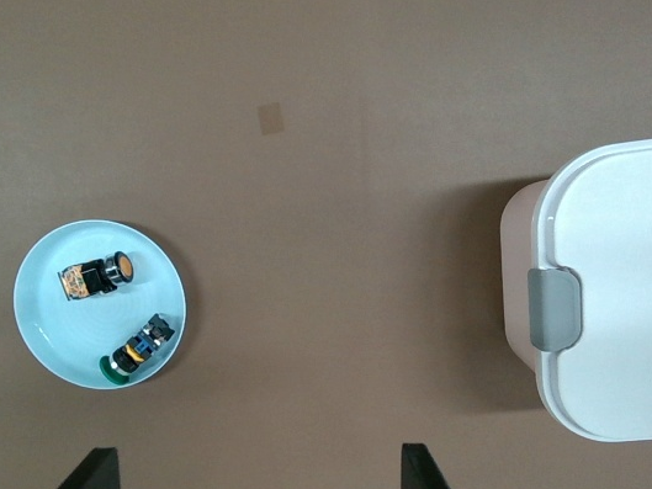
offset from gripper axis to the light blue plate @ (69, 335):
left: 242 mm; down: 40 mm
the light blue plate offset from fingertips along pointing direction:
368 mm
